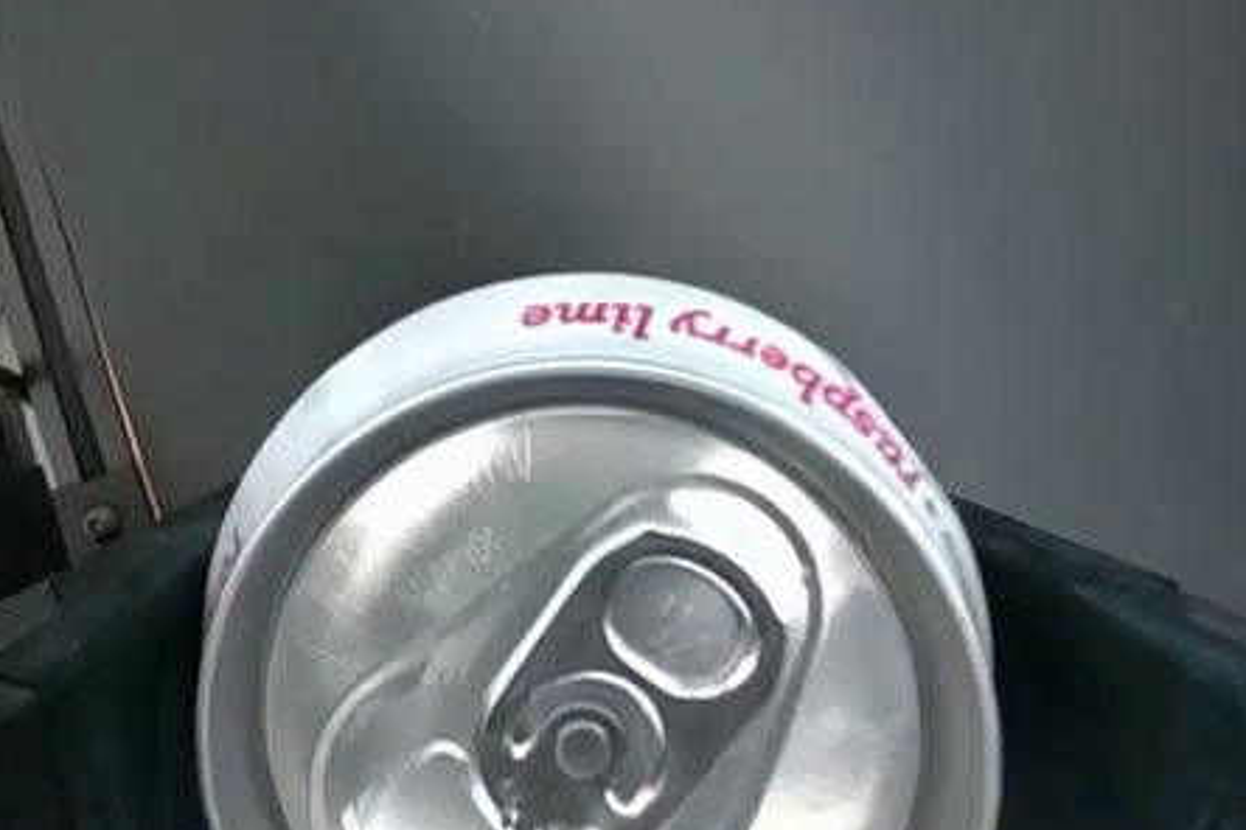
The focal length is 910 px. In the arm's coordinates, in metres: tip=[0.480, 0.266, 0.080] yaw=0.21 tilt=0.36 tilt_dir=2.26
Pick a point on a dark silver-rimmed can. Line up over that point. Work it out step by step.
Dark silver-rimmed can: pixel (599, 618)
Spot straight below the gripper: (581, 499)
Error right in the picture ≈ 0.005 m
Error up in the picture ≈ -0.002 m
Picture right, in the arm's axes = (cos(yaw), sin(yaw)) = (cos(0.21), sin(0.21)) = (0.978, 0.208)
Picture up, in the arm's axes = (-sin(yaw), cos(yaw)) = (-0.208, 0.978)
Move = error right × picture right + error up × picture up = 0.005 × (0.978, 0.208) + (-0.002) × (-0.208, 0.978) = (0.005, -0.001) m
Target = tip + move = (0.480, 0.266) + (0.005, -0.001) = (0.485, 0.265) m
Length of the move = √(0.005² + (-0.001)²) = 0.005 m
Lined up before moving (within 0.02 m)? 0.005 < 0.02, so yes
